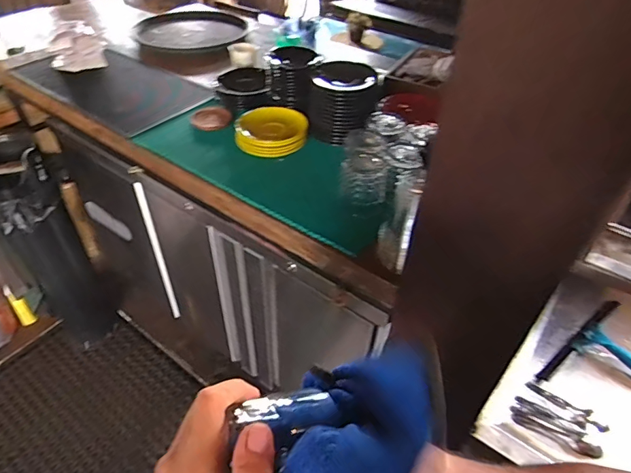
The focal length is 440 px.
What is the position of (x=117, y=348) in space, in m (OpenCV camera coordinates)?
(-0.787, 0.445, 1.722)

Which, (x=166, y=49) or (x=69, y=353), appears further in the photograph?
(x=69, y=353)

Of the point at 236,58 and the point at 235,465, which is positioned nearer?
the point at 235,465

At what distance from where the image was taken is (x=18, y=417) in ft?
4.97

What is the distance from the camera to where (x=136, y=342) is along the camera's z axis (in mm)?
1750

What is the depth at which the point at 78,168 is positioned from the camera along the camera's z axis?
1437 mm

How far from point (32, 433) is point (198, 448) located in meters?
1.59

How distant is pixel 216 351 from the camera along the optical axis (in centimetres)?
164.6

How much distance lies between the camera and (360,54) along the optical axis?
1.75m

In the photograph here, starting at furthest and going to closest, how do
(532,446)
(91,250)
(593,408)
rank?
(91,250)
(593,408)
(532,446)

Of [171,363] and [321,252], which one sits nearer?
[321,252]

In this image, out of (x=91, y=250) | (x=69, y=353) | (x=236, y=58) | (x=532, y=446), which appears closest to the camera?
(x=532, y=446)

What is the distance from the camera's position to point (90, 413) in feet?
5.04

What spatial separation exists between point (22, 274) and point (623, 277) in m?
1.65

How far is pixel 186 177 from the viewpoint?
0.93 m

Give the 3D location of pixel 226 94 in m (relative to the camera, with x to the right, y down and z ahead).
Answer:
(-0.223, -0.354, 1.090)

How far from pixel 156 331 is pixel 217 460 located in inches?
61.83

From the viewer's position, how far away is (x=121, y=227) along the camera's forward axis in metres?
1.47

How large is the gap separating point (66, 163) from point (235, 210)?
0.92m

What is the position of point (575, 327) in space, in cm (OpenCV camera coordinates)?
(55.1, 19.3, 95.1)

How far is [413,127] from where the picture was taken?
0.88 m

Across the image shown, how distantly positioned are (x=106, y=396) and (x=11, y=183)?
822 millimetres

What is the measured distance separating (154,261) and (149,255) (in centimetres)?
2.7
